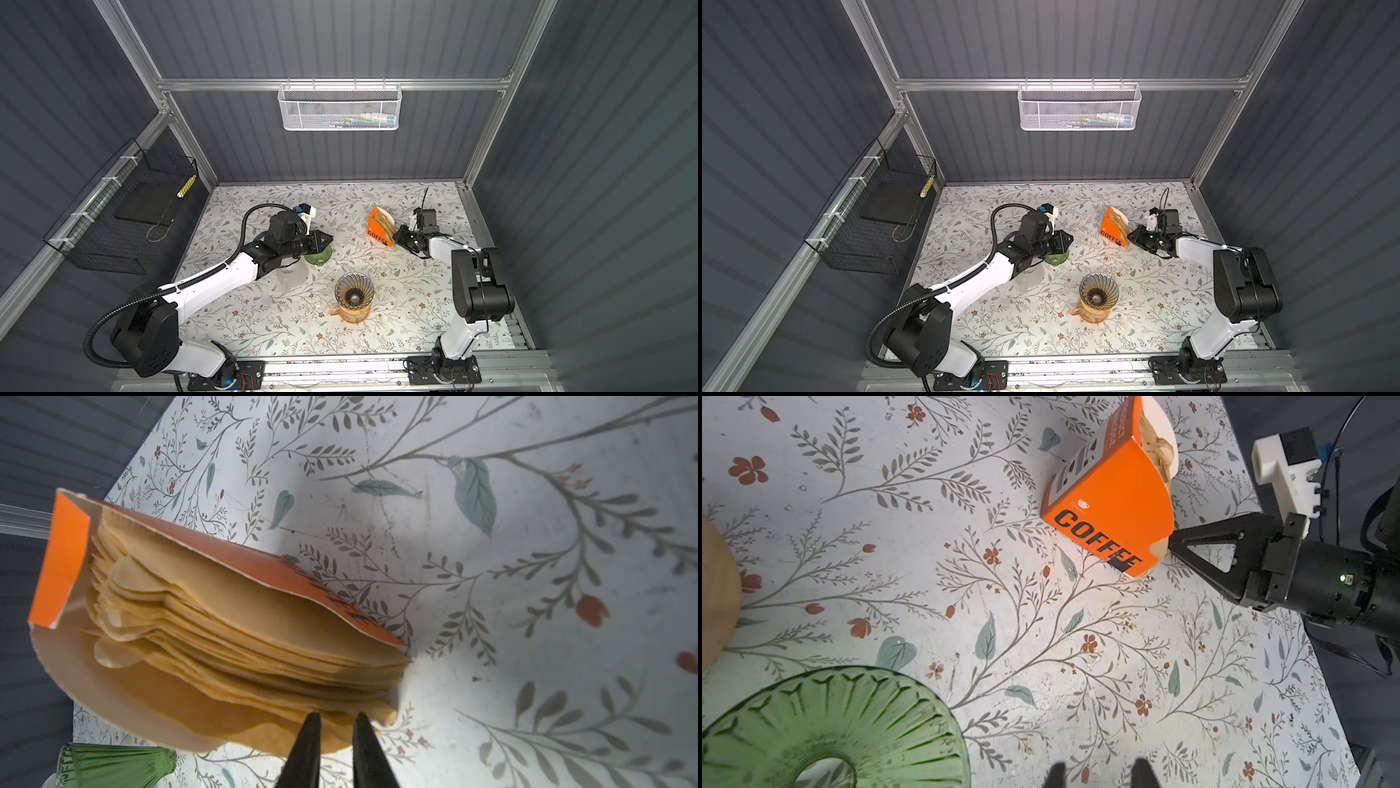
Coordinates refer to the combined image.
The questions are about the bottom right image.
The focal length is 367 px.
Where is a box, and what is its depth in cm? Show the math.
Position in the image: (1113, 511)
Edges: (1081, 546), (1177, 443)
Size in the image = sqrt((1177 - 1081)^2 + (546 - 443)^2) = 141 px
Physical size ≈ 11.4 cm
Distance = focal length * physical size / size in the image = 367 * 11.4 / 141 = 29.7 cm
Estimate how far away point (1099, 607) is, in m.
0.33
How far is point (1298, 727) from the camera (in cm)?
48.2
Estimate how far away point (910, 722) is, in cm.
16.4
